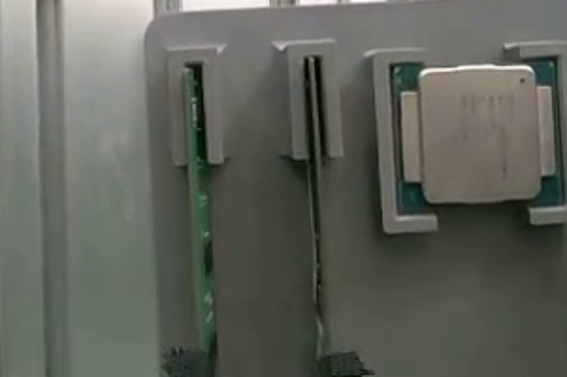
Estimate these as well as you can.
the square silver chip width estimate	4 cm
